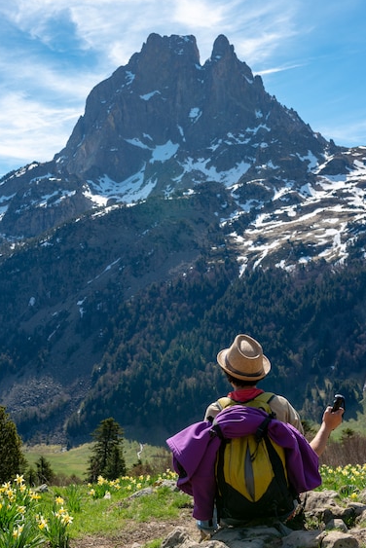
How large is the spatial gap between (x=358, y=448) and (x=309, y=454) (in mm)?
68908

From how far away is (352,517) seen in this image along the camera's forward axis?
9020 millimetres

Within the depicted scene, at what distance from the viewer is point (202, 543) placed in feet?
23.6

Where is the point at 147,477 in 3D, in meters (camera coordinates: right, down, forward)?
(-1.42, 8.15, 19.41)

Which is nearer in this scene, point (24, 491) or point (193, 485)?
point (193, 485)

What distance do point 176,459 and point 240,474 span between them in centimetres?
115

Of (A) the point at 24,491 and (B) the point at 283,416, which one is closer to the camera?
(B) the point at 283,416

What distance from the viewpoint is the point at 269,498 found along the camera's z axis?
7793 mm

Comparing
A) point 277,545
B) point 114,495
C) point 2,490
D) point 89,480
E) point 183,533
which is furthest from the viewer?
point 89,480

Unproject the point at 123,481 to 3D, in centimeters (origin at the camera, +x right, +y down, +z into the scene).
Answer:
(-241, 838, 1957)

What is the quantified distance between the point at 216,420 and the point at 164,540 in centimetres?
288

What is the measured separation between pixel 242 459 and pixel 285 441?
74cm

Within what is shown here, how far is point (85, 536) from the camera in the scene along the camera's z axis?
11.2 metres

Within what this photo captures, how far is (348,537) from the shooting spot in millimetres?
6998

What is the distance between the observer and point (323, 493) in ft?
35.3

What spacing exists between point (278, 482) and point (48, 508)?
254 inches

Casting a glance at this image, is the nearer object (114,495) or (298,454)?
(298,454)

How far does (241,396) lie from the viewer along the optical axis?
27.9 feet

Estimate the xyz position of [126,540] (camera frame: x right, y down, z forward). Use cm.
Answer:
(-130, 613, 1116)

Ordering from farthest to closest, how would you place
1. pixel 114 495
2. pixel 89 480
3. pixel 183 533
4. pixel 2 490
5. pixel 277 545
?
pixel 89 480 → pixel 114 495 → pixel 2 490 → pixel 183 533 → pixel 277 545

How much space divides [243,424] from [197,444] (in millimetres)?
891

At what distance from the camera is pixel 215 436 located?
7.82m

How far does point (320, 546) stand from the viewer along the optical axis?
275 inches
